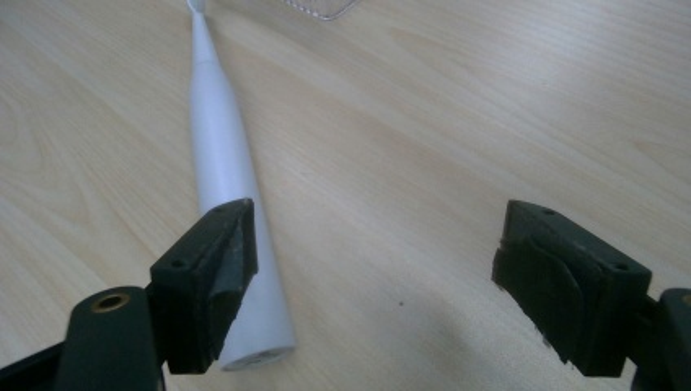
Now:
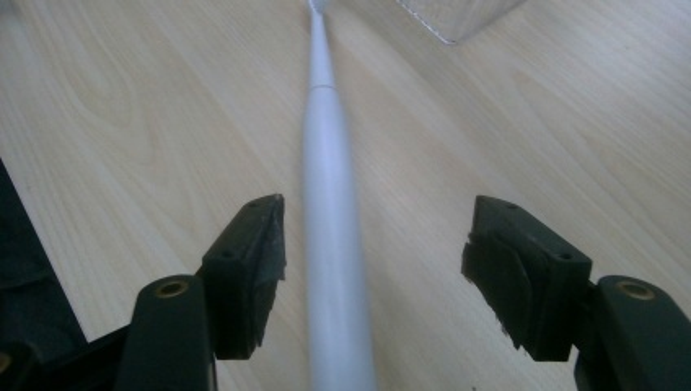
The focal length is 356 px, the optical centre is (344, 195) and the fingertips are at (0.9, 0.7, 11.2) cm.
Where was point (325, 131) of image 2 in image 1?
[210, 99]
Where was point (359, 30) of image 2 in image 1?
[242, 23]
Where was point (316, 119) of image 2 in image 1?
[200, 93]
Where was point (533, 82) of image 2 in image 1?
[409, 33]
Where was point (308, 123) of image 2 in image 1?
[193, 98]
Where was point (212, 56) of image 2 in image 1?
[102, 69]
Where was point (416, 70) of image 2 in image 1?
[300, 45]
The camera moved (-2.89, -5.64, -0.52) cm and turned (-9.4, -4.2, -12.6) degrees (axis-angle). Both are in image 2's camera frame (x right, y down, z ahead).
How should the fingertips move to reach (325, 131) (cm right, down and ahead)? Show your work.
In image 1: (210, 99)
Lens distortion: small
Without the rotation = (210, 99) rotated by (9.4, 4.2, 12.6) degrees = (263, 10)
Parallax in y = 10 - 131 = -121 px
Pixels from centre = 10 - 195 = -185 px
Depth = (focal length * move down - pixels from centre * move ahead) / parallax = (356 * (-5.64) - (-185) * (-0.52)) / (-121) = (-2007.84 - 96.2) / (-121) = -2104.04 / (-121) = 17.4 cm
Right of the camera = (x - centre x) * depth / focal length = (325 - 344) * 17.4 / 356 = -0.9 cm
Down from the camera = (y - centre y) * depth / focal length = (131 - 195) * 17.4 / 356 = -3.1 cm
Offset = (right, down, depth) - fingertips = (-0.9, -3.1, 17.4) - (0.9, 0.7, 11.2) = (-1.8, -3.8, 6.2) cm
Between the fingers? no
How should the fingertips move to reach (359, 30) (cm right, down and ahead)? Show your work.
In image 1: (242, 23)
Lens distortion: small
Without the rotation = (242, 23) rotated by (9.4, 4.2, 12.6) degrees = (310, -70)
Parallax in y = -70 - 30 = -100 px
Pixels from centre = -70 - 195 = -265 px
Depth = (focal length * move down - pixels from centre * move ahead) / parallax = (356 * (-5.64) - (-265) * (-0.52)) / (-100) = (-2007.84 - 137.8) / (-100) = -2145.64 / (-100) = 21.5 cm
Right of the camera = (x - centre x) * depth / focal length = (359 - 344) * 21.5 / 356 = 0.9 cm
Down from the camera = (y - centre y) * depth / focal length = (30 - 195) * 21.5 / 356 = -10.0 cm
Offset = (right, down, depth) - fingertips = (0.9, -10.0, 21.5) - (0.9, 0.7, 11.2) = (0.0, -10.7, 10.3) cm
Between the fingers? no
